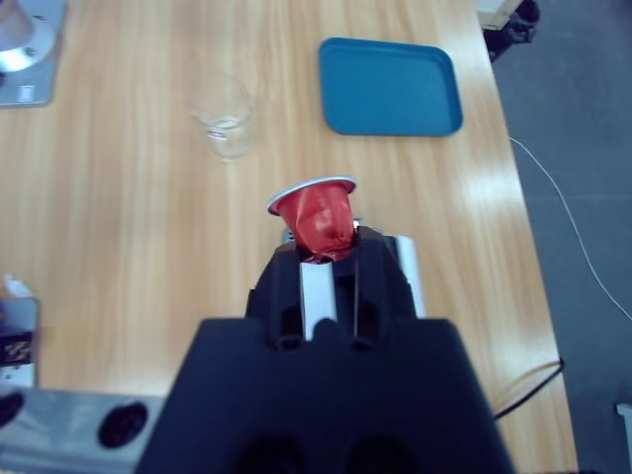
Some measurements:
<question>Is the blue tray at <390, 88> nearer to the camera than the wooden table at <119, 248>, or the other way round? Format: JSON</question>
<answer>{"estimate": "wooden table"}</answer>
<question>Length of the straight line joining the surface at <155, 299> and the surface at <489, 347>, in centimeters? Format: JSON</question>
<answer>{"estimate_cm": 46.2}</answer>
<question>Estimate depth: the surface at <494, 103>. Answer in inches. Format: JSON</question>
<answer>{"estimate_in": 20.5}</answer>
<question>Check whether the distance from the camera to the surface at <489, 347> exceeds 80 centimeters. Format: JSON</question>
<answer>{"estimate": false}</answer>
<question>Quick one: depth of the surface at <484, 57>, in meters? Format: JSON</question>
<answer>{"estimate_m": 0.537}</answer>
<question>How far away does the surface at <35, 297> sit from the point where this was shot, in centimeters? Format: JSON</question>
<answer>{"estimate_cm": 33.4}</answer>
